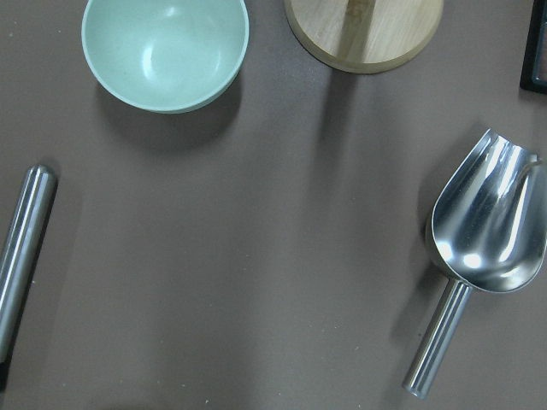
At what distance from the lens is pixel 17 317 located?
13.64 inches

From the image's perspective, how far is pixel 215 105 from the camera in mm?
368

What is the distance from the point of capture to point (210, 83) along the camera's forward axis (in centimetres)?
35.8

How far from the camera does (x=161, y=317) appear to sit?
35.1 centimetres

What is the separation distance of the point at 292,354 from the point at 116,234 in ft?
0.625

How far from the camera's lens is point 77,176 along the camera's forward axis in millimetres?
362

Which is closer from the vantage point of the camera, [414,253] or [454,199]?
[454,199]

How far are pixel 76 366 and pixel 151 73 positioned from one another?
10.66 inches

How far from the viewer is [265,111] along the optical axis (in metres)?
0.368

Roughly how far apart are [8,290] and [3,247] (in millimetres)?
38

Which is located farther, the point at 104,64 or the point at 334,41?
the point at 334,41

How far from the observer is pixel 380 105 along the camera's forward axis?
36.8 cm

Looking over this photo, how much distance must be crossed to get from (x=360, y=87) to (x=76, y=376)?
1.197ft

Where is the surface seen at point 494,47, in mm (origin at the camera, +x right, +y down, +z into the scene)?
(208, -148, 372)

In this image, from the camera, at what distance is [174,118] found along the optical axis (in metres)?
0.367

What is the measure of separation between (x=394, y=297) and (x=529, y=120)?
207 mm

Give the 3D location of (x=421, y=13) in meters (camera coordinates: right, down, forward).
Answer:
(0.136, -0.176, 0.365)

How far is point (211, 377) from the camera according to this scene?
0.346m

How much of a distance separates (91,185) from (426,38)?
33.7 centimetres

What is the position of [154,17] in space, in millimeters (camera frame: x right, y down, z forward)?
(-110, -170, 360)
